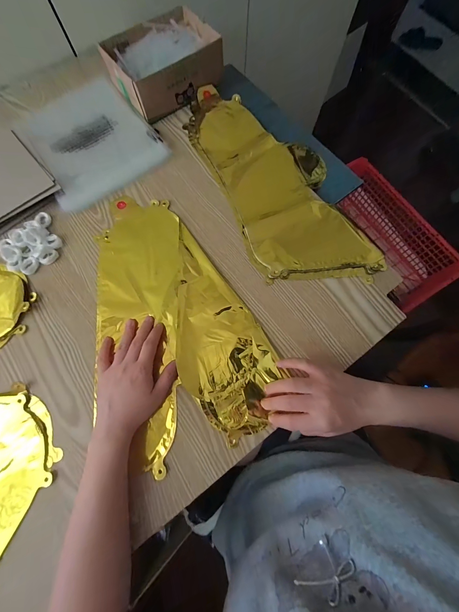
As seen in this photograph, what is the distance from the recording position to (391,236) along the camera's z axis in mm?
825

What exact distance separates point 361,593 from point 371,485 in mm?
77

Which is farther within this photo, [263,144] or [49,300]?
[263,144]

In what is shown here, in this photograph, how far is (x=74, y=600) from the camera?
239 millimetres

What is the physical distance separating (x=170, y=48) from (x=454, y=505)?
74.4cm

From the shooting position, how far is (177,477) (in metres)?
0.31

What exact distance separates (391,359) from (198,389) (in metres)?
0.60

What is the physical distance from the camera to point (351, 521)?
213 millimetres

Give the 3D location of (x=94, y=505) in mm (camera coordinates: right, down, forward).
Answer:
(-148, 218, 267)

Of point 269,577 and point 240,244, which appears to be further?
point 240,244

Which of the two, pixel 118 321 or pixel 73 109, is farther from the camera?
pixel 73 109

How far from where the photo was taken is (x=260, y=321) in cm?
36.2

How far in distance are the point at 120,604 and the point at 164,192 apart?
0.54 metres

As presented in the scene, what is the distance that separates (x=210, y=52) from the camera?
434 mm

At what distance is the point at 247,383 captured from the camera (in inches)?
13.20

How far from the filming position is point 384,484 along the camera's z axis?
0.743ft

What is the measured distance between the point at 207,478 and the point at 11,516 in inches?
9.52

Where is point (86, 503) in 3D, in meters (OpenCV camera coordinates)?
(-0.156, 0.216, 0.267)

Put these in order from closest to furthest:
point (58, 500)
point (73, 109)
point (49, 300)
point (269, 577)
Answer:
1. point (269, 577)
2. point (58, 500)
3. point (49, 300)
4. point (73, 109)

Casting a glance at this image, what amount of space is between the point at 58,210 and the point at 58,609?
1.656 ft

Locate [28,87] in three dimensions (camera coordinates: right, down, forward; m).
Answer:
(-0.415, -0.451, 0.504)

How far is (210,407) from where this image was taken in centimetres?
32.7

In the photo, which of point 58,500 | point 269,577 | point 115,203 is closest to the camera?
point 269,577
